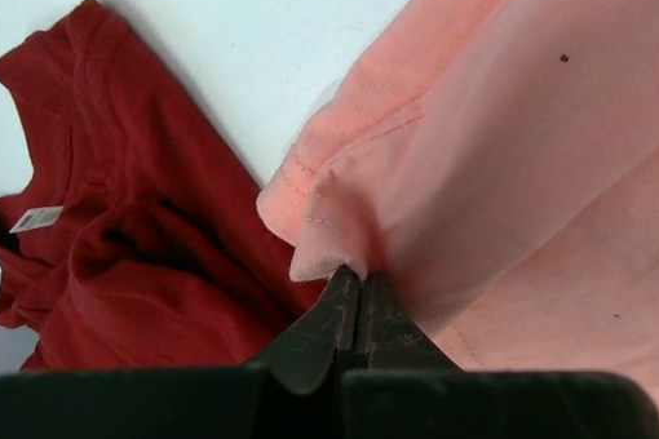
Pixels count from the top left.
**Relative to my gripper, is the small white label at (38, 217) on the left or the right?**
left

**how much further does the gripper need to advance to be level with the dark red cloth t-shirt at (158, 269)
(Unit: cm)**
2

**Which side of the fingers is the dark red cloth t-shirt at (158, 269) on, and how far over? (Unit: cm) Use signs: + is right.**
-8

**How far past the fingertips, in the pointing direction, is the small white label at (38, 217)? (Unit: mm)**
78

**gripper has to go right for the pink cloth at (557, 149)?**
yep

